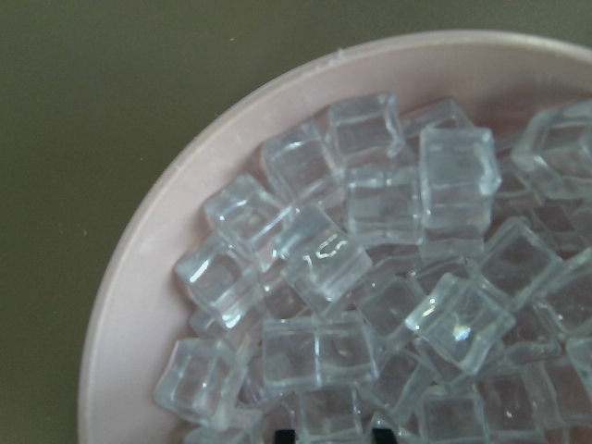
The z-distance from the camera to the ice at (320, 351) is 154 mm.
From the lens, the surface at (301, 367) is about 154 mm away.
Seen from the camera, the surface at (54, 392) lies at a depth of 213 mm.
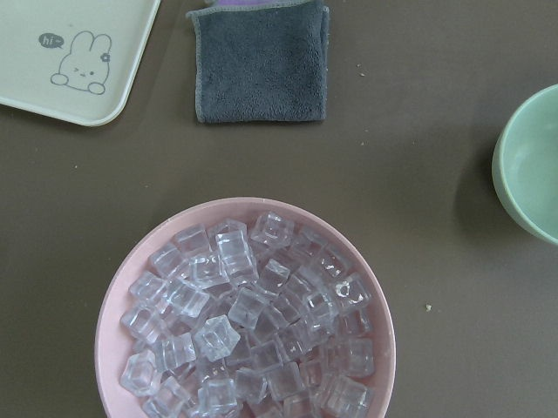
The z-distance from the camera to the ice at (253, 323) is 303 mm.
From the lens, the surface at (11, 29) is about 419 mm away.
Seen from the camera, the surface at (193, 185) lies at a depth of 383 mm.
